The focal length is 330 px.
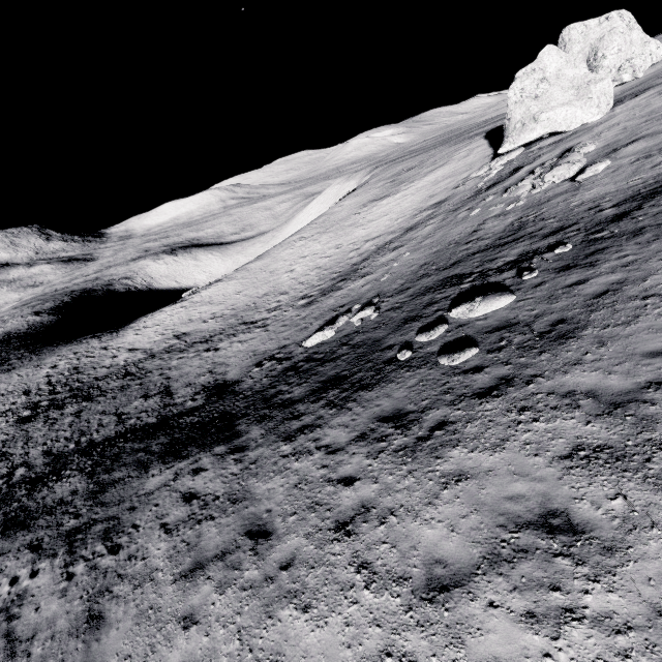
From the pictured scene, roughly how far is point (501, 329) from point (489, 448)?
4.29 meters

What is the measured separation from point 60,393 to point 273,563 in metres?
34.9

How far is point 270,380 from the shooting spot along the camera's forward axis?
16.4 m

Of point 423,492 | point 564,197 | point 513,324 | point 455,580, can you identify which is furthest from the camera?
point 564,197

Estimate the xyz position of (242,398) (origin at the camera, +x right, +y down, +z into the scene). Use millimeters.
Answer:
(-4308, 3301, 16125)

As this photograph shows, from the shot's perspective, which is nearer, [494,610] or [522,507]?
[494,610]

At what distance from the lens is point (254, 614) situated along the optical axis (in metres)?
6.03

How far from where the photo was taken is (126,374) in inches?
1222

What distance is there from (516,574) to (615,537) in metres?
1.34

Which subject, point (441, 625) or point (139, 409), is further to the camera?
point (139, 409)

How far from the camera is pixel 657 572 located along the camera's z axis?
383cm

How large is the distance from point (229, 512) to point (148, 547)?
9.28 feet

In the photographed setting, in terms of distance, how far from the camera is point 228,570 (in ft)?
23.7

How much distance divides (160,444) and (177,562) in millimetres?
8795

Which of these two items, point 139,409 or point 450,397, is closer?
point 450,397

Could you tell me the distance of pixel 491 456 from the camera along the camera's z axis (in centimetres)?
610

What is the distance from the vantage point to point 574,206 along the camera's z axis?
14.0 metres

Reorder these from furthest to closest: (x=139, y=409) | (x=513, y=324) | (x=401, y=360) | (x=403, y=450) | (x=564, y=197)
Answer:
(x=139, y=409)
(x=564, y=197)
(x=401, y=360)
(x=513, y=324)
(x=403, y=450)

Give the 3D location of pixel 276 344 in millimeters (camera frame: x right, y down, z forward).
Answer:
(-3561, 916, 21703)

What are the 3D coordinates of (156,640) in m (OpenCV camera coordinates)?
(-3.53, 6.28, 6.71)

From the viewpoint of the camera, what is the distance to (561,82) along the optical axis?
24891 mm

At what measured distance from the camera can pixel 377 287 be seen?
2073 centimetres

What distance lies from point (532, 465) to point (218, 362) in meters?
22.7
